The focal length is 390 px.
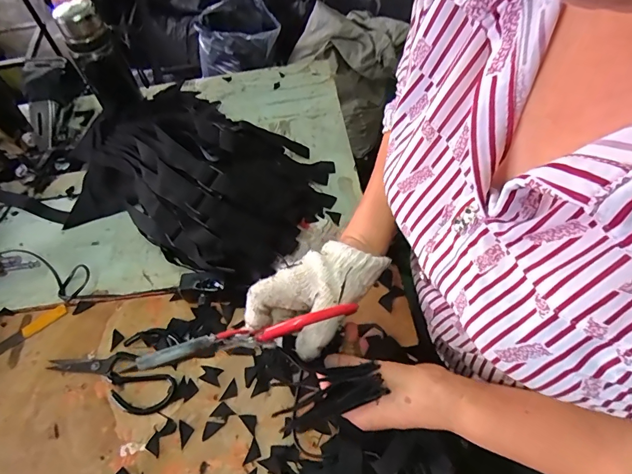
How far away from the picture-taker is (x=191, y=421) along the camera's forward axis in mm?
496

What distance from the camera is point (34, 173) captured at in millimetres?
721

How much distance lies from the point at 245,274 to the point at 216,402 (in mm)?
172

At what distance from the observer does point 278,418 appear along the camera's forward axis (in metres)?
0.493

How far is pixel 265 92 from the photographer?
2.767 feet

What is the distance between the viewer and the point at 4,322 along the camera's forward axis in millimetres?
568

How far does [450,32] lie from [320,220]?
415mm

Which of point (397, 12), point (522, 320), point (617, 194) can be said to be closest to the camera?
point (617, 194)

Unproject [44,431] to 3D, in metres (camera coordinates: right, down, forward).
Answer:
(-0.346, 0.248, 0.488)

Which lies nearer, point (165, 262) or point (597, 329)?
point (597, 329)

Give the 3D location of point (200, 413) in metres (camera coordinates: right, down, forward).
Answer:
(-0.149, 0.226, 0.501)

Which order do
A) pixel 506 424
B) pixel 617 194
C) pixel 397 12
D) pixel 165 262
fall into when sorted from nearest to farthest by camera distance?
1. pixel 617 194
2. pixel 506 424
3. pixel 165 262
4. pixel 397 12

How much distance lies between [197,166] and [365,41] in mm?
1052

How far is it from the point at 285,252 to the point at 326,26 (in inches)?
43.98

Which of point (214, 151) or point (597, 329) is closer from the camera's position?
point (597, 329)

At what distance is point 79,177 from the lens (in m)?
0.712

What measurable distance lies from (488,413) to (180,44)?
6.308ft

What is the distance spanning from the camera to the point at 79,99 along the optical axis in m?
0.851

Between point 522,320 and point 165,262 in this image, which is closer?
point 522,320

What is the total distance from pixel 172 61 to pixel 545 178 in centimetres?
185.1

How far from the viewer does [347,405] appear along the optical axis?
1.070 ft

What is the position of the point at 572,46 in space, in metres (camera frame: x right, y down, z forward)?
(0.112, -0.083, 0.178)

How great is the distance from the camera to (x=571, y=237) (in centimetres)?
20.0
